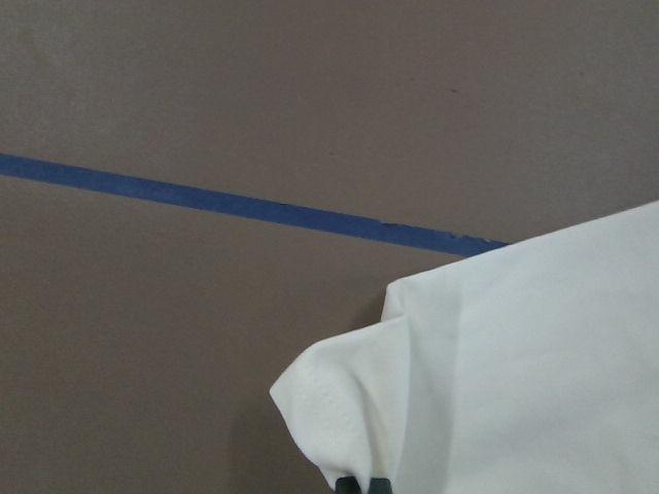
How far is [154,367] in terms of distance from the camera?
0.189 m

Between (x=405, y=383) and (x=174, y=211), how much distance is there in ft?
0.399

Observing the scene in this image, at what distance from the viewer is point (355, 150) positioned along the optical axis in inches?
8.78

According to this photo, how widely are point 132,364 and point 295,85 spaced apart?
14.6 cm

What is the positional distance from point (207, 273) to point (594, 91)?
20.8 centimetres

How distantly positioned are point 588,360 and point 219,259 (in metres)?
0.159

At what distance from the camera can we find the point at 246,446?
182 millimetres

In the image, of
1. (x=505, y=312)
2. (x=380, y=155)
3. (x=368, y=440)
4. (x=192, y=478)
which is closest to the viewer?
(x=368, y=440)

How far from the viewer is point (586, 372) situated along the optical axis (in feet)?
0.640

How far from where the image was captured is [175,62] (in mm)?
234

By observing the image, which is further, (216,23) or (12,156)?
(216,23)

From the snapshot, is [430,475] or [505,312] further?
[505,312]

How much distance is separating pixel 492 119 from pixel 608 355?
118mm

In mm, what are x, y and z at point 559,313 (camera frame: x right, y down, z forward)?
(97, 27, 202)

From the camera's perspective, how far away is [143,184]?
0.701ft

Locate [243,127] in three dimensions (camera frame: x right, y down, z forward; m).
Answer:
(-0.041, -0.058, 0.225)

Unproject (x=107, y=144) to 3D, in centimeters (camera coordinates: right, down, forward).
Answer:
(-10.2, -4.8, 21.9)

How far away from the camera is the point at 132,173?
0.705 ft

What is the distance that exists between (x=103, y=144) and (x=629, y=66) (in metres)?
0.263

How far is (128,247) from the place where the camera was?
0.670 ft

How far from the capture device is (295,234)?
0.209m

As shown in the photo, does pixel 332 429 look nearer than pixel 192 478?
Yes

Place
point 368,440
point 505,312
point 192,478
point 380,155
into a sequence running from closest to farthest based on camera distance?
point 368,440 < point 192,478 < point 505,312 < point 380,155
